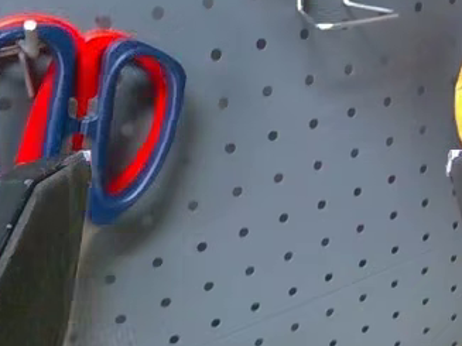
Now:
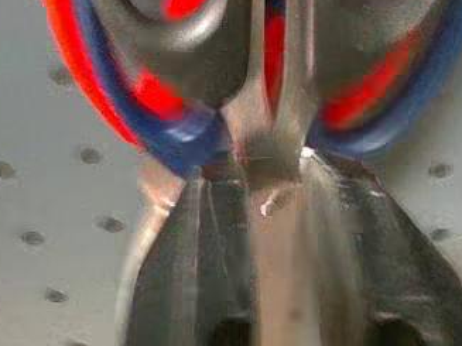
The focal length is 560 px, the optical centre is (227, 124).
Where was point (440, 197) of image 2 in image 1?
[194, 220]
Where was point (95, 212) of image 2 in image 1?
out of view
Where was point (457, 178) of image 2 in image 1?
[201, 207]
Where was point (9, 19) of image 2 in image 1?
out of view
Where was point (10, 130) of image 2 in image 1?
out of view
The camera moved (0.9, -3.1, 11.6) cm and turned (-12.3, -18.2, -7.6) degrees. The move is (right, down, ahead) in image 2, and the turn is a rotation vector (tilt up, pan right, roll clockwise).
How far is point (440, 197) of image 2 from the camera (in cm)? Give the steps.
In image 1: (194, 220)
Lens distortion: small
Corrected for the turn = (194, 220) rotated by (12.3, 18.2, 7.6) degrees = (370, 106)
Disparity in y = 106 - 197 = -91 px
Pixels from centre = 106 - 124 = -18 px
Depth = (focal length * move down - pixels from centre * move ahead) / disparity = (560 * (-3.1) - (-18) * 11.6) / (-91) = (-1736 - (-208.8)) / (-91) = -1527.2 / (-91) = 16.8 cm
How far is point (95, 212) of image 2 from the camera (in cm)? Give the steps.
In image 1: out of view, so can't triangulate
Depth by eye: about 16.1 cm
